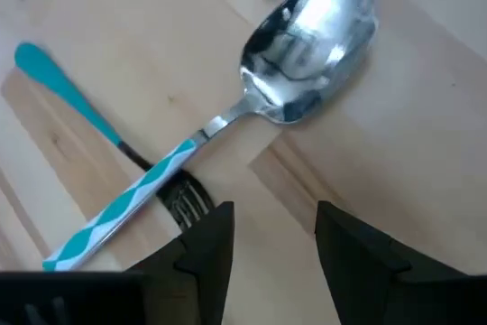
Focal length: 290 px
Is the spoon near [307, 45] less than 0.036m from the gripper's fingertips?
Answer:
No
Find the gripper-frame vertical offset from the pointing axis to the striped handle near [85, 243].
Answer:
0.034m down
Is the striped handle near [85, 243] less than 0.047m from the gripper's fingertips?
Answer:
No
